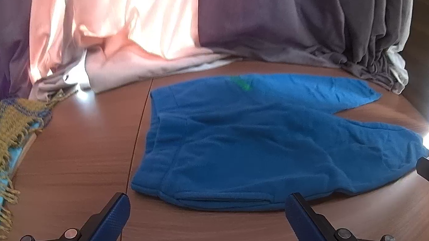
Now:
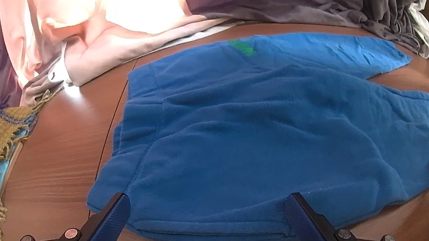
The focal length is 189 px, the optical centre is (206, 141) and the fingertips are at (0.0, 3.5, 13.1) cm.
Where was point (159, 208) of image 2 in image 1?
[191, 185]
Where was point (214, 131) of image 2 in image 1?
[224, 141]
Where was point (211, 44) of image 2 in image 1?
[217, 77]
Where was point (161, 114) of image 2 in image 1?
[186, 127]
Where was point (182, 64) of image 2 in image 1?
[196, 91]
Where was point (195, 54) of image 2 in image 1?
[205, 84]
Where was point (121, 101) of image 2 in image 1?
[145, 112]
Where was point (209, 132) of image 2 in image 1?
[221, 142]
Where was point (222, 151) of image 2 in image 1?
[229, 153]
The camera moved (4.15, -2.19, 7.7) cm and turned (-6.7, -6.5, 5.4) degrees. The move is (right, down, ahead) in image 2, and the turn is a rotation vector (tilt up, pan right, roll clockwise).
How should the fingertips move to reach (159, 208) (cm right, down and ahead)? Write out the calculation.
Same point in image 1: (191, 185)
Lens distortion: small
Without the rotation = (191, 185) rotated by (6.7, 6.5, -5.4) degrees = (216, 162)
Parallax in x = 216 − 159 = 57 px
Pixels from centre = 216 − 206 = 10 px
Depth = (focal length × move right − pixels from centre × move ahead) / parallax = (189 × 4.15 − 10 × 7.7) / 57 = (784.35 − 77) / 57 = 707.35 / 57 = 12.4 cm
Right of the camera ≈ -3.3 cm
Down from the camera ≈ 4.7 cm
Offset = (right, down, depth) − fingertips = (-3.3, 4.7, 12.4) − (0.0, 3.5, 13.1) = (-3.3, 1.2, -0.7) cm
Between the fingers? maybe
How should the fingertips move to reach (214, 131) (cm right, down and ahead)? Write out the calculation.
Same point in image 1: (224, 141)
Lens distortion: small
Without the rotation = (224, 141) rotated by (6.7, 6.5, -5.4) degrees = (245, 116)
Parallax in x = 245 − 214 = 31 px
Pixels from centre = 245 − 206 = 39 px
Depth = (focal length × move right − pixels from centre × move ahead) / parallax = (189 × 4.15 − 39 × 7.7) / 31 = (784.35 − 300.3) / 31 = 484.05 / 31 = 15.6 cm
Right of the camera = (x − centre x) × depth / focal length = (214 − 206) × 15.6 / 189 = 0.7 cm
Down from the camera = (y − centre y) × depth / focal length = (131 − 141) × 15.6 / 189 = -0.8 cm
Offset = (right, down, depth) − fingertips = (0.7, -0.8, 15.6) − (0.0, 3.5, 13.1) = (0.7, -4.3, 2.5) cm
Between the fingers? no
